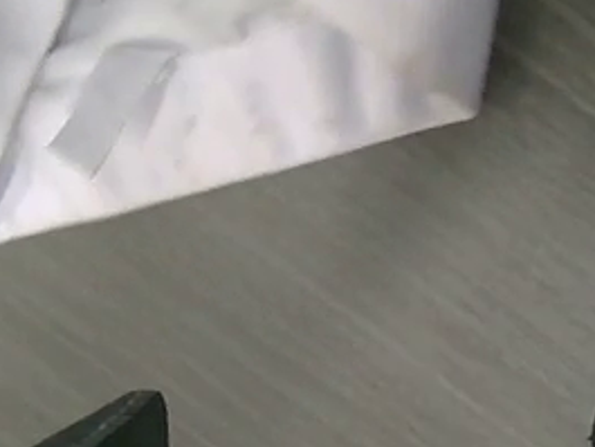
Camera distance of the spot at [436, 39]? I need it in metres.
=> 0.195 metres.
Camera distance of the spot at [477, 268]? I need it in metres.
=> 0.233 metres.
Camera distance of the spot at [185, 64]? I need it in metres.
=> 0.234 metres.
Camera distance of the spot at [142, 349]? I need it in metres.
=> 0.273 metres.
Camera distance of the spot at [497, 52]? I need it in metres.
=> 0.211 metres.
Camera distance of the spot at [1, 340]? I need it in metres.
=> 0.287 metres.
